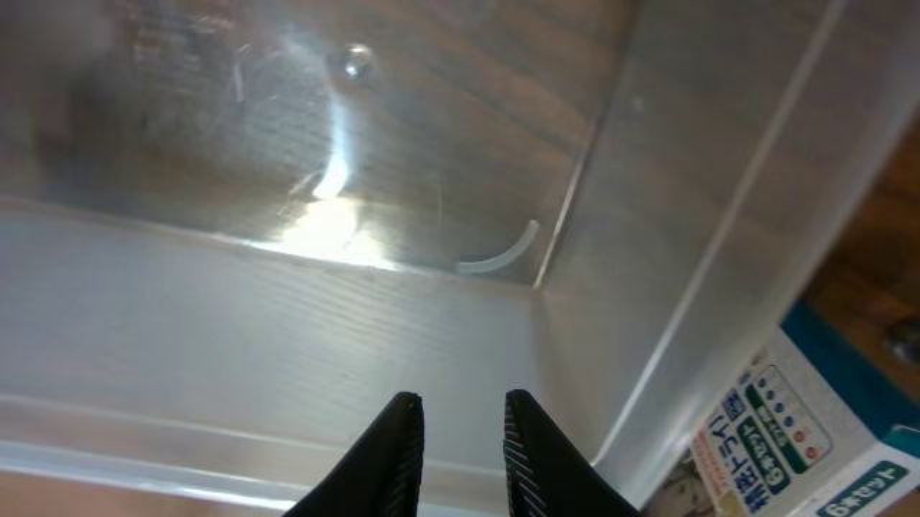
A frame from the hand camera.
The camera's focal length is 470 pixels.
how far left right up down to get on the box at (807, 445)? 4.5 in right and 1.8 in down, then it's aligned.
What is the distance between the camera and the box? About 5.9 in.
